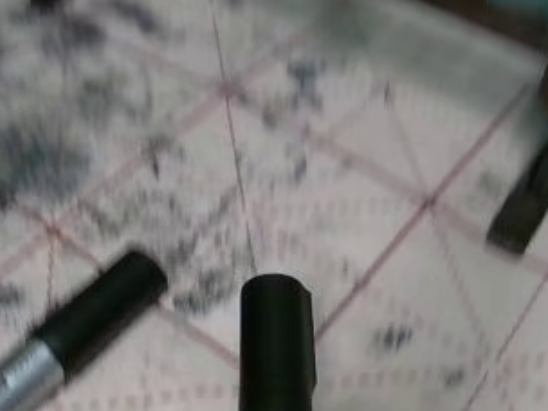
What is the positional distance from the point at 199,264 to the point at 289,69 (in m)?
0.104

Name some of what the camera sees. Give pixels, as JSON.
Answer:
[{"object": "marker", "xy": [276, 334]}]

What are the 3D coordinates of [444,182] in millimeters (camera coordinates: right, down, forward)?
(61, -8, 256)

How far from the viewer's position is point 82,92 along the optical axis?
0.920 feet

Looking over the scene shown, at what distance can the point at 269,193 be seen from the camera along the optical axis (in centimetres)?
24.9

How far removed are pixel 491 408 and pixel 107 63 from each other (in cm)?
19.8

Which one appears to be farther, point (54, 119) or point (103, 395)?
point (54, 119)

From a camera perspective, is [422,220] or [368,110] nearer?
[422,220]

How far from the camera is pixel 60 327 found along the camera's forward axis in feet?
0.644

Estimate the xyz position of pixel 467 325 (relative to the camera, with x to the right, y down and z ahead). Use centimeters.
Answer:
(5.9, 3.7, 21.7)

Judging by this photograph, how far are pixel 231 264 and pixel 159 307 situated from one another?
2.8 centimetres

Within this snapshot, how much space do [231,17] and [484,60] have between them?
0.111 metres

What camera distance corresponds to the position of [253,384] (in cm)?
16.1

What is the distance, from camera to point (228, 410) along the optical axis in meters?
0.196

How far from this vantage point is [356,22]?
318 millimetres

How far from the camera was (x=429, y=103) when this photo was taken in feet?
0.932

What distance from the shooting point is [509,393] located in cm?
20.3

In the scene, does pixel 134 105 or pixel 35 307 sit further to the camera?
pixel 134 105
